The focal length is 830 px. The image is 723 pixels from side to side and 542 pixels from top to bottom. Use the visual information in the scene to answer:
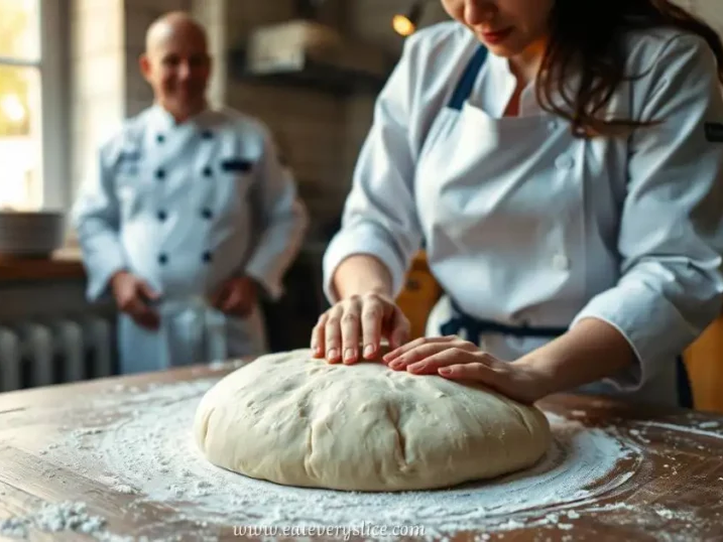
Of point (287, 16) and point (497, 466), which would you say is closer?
point (497, 466)

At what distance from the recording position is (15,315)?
2.68 metres

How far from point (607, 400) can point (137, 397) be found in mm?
750

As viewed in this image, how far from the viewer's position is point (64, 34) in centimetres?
309

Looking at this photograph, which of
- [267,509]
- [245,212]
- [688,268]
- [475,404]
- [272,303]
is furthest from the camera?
[272,303]

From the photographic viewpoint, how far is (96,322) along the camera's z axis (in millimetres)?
2764

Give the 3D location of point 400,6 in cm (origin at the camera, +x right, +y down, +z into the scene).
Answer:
(17, -116, 366)

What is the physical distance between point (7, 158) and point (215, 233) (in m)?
0.91

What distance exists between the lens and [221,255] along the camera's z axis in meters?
2.63

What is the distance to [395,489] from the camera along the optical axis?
936 mm

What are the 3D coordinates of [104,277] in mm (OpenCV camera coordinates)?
(-801, 20, 2568)

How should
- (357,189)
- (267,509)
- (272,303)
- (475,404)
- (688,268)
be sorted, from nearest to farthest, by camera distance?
(267,509) < (475,404) < (688,268) < (357,189) < (272,303)

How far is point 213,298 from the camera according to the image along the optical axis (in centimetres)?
264

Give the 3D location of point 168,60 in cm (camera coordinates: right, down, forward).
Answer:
(-59, -65, 255)

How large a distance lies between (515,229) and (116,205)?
174 cm

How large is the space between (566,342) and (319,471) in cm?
42

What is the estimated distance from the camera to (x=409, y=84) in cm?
145

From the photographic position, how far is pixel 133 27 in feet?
9.70

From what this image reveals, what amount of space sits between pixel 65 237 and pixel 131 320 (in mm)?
452

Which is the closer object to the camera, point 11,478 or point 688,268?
point 11,478

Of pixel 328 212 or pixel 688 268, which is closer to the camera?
pixel 688 268

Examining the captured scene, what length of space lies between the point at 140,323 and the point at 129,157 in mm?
538

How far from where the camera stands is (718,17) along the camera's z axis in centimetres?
300
